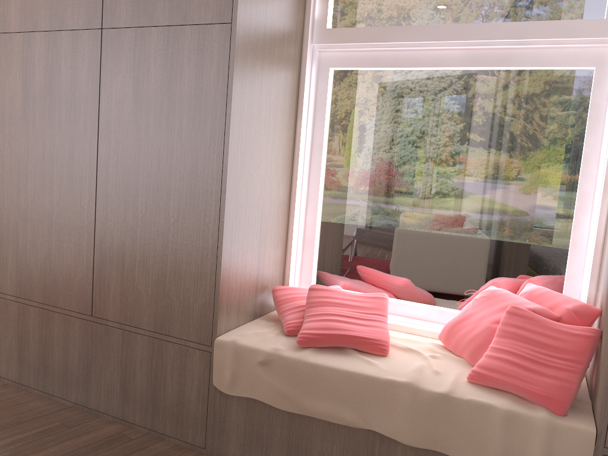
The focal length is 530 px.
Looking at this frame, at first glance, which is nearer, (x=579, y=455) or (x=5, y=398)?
(x=579, y=455)

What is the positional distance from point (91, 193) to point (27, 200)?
1.44 feet

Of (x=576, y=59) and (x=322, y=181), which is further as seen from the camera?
(x=322, y=181)

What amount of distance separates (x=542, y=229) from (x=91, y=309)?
2.09 meters

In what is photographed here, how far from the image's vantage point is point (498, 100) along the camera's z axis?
92.5 inches

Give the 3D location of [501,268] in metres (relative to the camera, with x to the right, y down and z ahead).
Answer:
(0.90, 0.18, 2.39)

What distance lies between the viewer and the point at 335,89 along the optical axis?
8.74ft

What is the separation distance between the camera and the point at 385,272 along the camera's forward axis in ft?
8.61

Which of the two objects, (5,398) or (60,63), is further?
(5,398)

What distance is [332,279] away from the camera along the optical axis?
9.01 ft

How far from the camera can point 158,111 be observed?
2.24 m

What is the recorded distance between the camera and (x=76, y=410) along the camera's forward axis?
2561 millimetres

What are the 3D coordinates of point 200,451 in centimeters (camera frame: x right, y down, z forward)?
(-45, 97, 228)

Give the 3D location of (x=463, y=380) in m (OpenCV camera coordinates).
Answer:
(0.58, 0.56, 1.93)

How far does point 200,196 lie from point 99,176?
56 centimetres

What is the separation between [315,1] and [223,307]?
1545 mm

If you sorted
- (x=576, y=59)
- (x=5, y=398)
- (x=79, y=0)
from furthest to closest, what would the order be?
(x=5, y=398), (x=79, y=0), (x=576, y=59)

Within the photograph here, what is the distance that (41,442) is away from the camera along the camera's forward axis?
2.27 metres

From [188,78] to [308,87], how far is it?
0.69 m

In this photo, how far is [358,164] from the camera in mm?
2643

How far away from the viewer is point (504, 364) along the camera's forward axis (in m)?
1.86

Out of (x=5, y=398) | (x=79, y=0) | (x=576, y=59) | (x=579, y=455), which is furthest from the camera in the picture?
(x=5, y=398)

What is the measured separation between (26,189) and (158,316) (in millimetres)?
986
